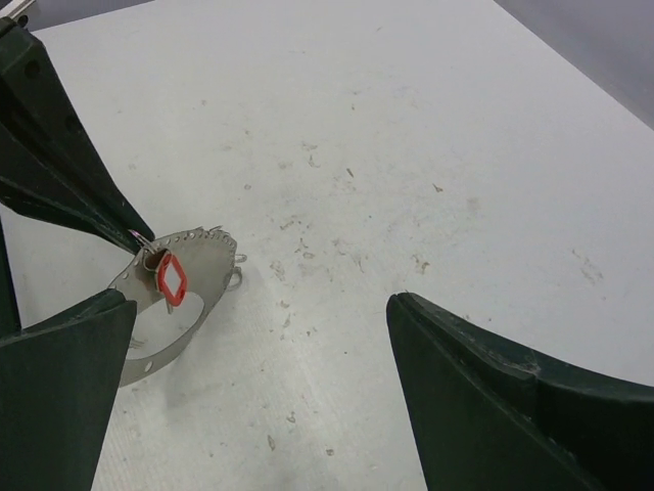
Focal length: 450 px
What's the approach distance from the fingertips to the red tag? Tell me briefly.
7.6 centimeters in the pointing direction.
Left or right of the gripper: the red tag? Tell me briefly.
The red tag? left.
